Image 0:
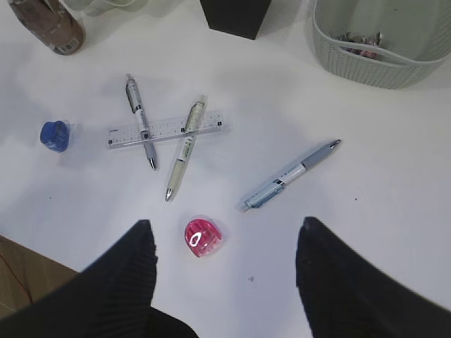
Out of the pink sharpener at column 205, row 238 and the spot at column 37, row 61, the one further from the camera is the spot at column 37, row 61.
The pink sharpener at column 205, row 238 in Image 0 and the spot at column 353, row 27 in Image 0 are 33 cm apart.
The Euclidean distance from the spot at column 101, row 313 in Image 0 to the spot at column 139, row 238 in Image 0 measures 3 cm.
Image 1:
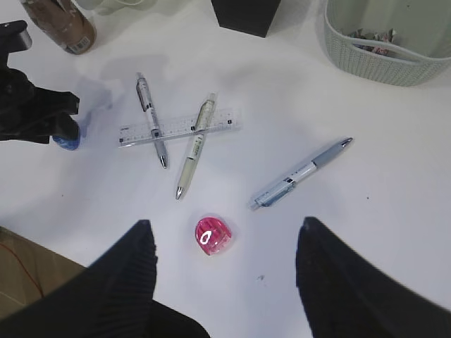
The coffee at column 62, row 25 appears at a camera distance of 48 cm.
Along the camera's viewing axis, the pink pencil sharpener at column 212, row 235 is 40 cm out.
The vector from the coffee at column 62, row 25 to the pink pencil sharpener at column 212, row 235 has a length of 35 cm.
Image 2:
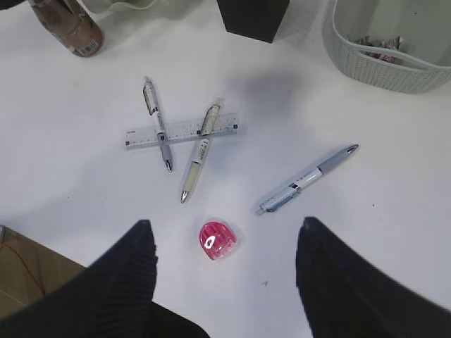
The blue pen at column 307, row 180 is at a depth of 41 cm.
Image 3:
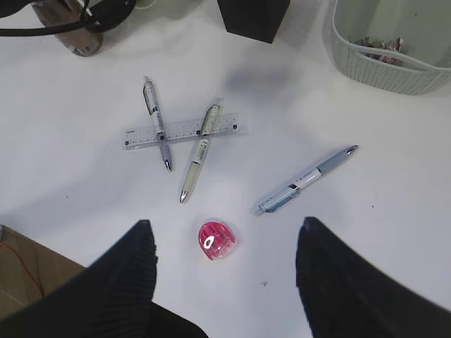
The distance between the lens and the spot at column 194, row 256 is 42 cm.
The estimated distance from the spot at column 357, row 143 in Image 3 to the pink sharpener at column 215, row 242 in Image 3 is 21 cm.
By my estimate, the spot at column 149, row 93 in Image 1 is 49 cm from the camera.
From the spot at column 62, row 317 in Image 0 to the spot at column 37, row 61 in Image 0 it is 57 cm.
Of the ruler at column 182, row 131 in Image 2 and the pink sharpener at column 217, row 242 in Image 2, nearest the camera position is the pink sharpener.
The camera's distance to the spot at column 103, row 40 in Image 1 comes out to 53 cm.
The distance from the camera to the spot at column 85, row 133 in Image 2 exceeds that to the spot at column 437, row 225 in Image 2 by 12 cm.
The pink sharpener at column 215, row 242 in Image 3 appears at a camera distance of 40 cm.
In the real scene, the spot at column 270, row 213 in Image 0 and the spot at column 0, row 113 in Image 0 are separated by 43 cm, point to point.
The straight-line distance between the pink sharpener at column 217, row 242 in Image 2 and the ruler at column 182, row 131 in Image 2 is 16 cm.
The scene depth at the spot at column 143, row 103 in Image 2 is 50 cm.
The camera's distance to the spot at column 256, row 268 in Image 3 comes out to 40 cm.
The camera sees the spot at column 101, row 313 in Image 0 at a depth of 7 cm.
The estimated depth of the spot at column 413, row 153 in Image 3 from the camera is 41 cm.
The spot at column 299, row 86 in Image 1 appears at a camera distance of 45 cm.
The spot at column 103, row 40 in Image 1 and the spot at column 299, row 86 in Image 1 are 31 cm apart.
